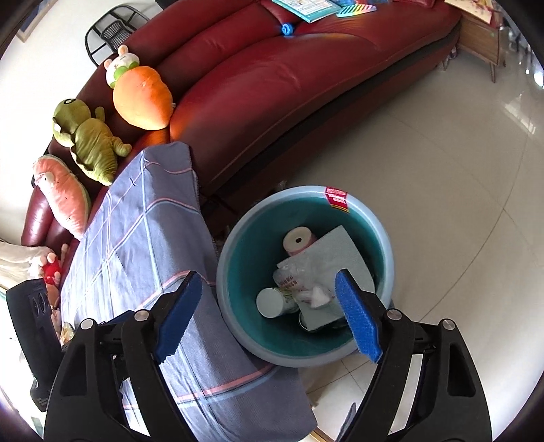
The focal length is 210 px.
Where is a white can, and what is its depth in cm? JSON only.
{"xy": [272, 303], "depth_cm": 31.3}
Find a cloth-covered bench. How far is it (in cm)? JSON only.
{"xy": [143, 238], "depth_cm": 30.9}
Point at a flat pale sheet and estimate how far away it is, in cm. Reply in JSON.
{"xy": [343, 258], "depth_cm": 30.0}
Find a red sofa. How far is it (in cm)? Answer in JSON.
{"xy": [272, 85], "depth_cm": 46.2}
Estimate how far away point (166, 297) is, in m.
0.08
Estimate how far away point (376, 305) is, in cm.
7.6
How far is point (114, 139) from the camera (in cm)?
68.1
